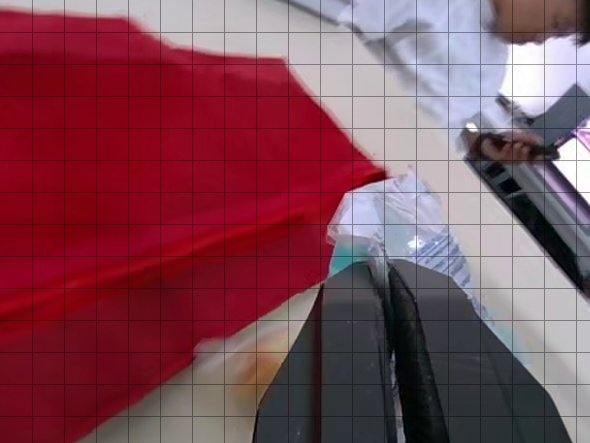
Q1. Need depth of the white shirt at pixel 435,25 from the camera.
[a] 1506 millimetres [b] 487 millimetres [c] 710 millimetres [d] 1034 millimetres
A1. d

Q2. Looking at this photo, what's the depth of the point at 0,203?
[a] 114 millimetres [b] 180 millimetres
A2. b

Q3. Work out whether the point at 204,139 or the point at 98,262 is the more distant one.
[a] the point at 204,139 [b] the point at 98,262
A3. a

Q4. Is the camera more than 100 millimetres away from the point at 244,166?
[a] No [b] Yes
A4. b

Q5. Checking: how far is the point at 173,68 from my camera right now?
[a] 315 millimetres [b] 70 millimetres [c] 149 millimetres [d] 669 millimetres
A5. a

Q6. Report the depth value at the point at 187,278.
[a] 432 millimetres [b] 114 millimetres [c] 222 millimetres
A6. c

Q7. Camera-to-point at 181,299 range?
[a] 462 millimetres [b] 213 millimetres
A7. b

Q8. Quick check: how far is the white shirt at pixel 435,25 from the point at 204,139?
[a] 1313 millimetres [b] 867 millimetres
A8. b

